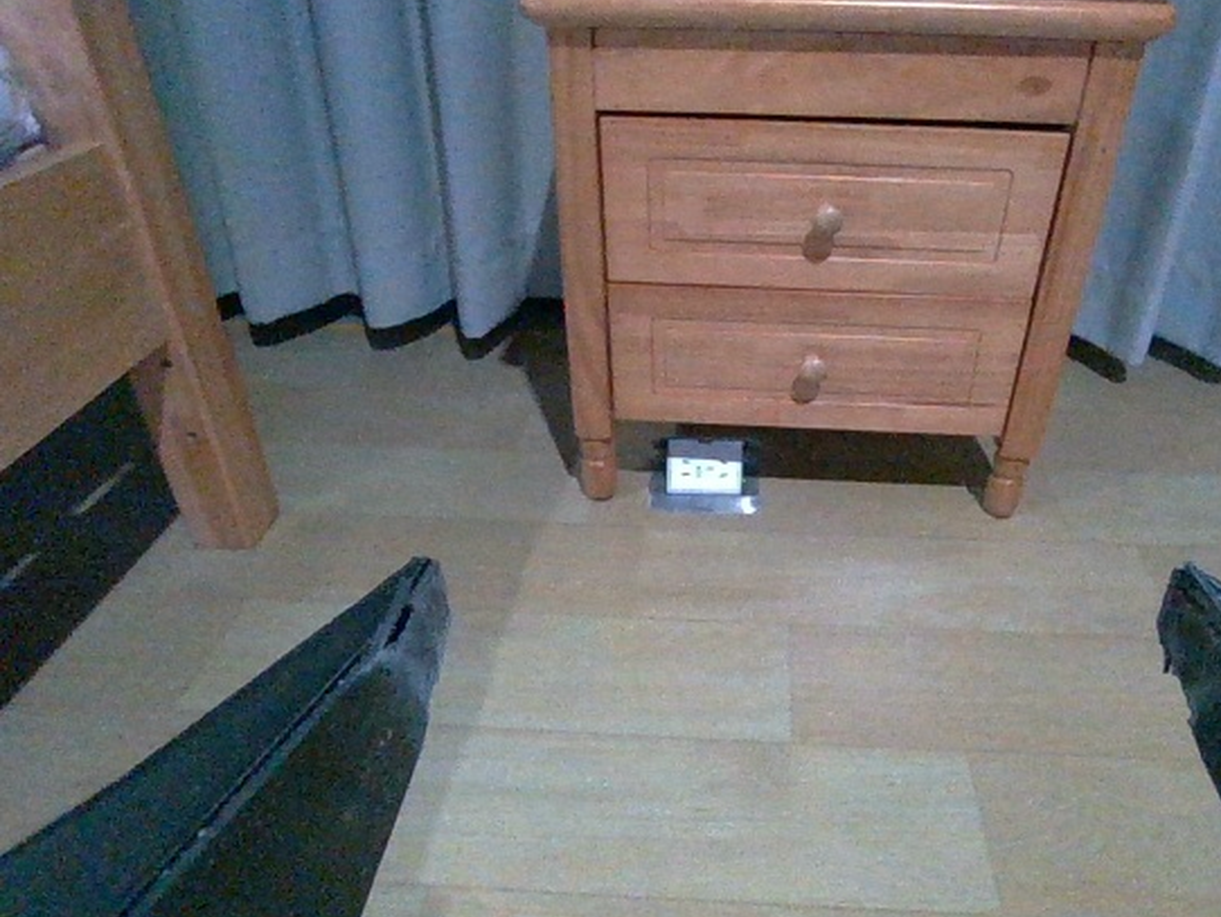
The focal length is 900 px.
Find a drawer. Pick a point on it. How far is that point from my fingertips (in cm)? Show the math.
Where the fingertips would meet: pixel (799, 599), depth ≈ 10.2 cm
Drawer: pixel (737, 203), depth ≈ 73.5 cm
Forward = object depth − fingertip depth = 73.5 − 10.2 = 63.3 cm
Right of the fingertips ≈ 0.5 cm
Down from the fingertips ≈ -18.9 cm
Distance = √(forward² + right² + down²) = √(63.3² + 0.5² + (-18.9)²) = 66.1 cm
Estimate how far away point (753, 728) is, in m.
0.707
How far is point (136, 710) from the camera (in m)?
0.700
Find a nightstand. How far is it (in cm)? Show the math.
Pixel: (834, 165)
Edge pixels: (561, 213), (1092, 237)
Apparent span = √((1092 − 561)² + (237 − 213)²) = 532 px
True span ≈ 43.3 cm
Depth = focal length × true span / apparent span = 900 × 43.3 / 532 = 73.3 cm
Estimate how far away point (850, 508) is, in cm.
94.6
